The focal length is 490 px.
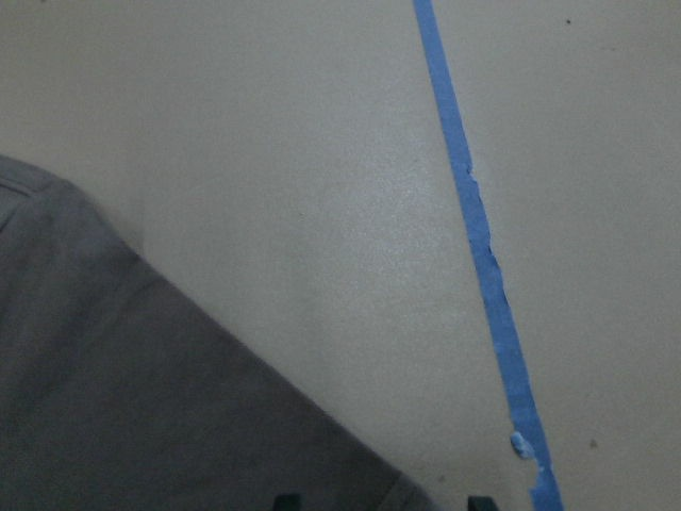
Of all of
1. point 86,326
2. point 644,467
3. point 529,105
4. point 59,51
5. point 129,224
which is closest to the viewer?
point 644,467

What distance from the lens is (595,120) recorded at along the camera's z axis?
0.237m

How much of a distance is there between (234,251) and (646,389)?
6.65 inches

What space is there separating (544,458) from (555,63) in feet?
0.635

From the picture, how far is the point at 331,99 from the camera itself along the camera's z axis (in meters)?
0.247

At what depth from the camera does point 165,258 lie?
0.688 ft

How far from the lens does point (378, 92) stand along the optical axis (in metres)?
0.249

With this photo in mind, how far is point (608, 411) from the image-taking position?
0.178 m

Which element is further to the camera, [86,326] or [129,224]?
[129,224]

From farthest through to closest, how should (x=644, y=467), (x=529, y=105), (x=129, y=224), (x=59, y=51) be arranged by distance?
(x=59, y=51) → (x=529, y=105) → (x=129, y=224) → (x=644, y=467)

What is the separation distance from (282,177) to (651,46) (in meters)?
0.207

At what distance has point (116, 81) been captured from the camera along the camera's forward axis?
0.256 m

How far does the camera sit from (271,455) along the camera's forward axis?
0.570 ft

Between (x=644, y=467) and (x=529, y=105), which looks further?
(x=529, y=105)

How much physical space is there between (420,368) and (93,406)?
0.123m

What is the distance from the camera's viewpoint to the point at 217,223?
217 mm

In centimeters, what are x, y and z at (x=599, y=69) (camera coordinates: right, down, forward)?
(13.2, -9.4, 25.2)

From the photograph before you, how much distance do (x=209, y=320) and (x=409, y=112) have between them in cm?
13.7

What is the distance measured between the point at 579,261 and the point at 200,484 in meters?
0.170

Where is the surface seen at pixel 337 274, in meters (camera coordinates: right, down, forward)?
(-0.002, 0.008, 0.205)

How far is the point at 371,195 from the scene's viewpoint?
22.1cm

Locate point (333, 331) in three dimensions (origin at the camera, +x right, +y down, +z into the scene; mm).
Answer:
(-3, 31, 194)
